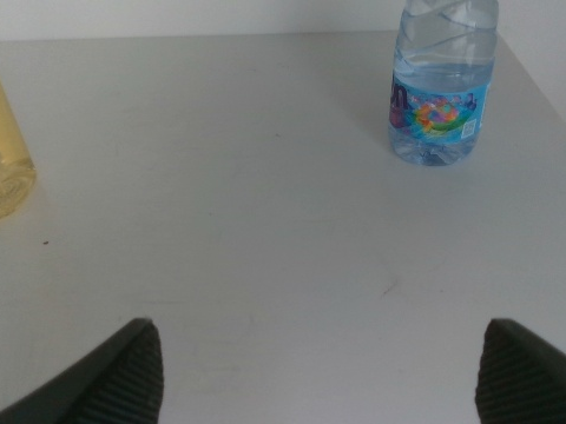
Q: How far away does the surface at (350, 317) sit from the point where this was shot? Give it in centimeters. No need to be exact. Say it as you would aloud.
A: twenty-nine centimetres
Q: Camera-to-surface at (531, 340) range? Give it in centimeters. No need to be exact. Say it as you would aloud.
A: ten centimetres
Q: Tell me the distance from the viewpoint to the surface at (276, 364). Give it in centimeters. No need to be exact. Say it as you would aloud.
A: twenty-seven centimetres
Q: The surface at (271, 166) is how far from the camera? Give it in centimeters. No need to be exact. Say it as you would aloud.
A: forty centimetres
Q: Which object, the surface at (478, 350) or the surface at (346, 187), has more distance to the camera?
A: the surface at (346, 187)
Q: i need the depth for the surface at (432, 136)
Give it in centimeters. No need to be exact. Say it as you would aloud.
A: thirty-six centimetres
